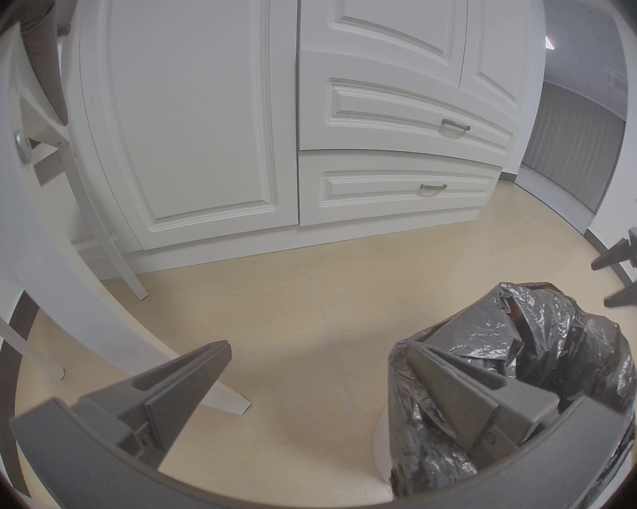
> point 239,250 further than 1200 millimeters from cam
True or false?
False
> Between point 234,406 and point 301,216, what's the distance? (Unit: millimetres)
Approximately 390 millimeters
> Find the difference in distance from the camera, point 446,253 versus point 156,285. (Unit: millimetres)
Approximately 133 millimeters
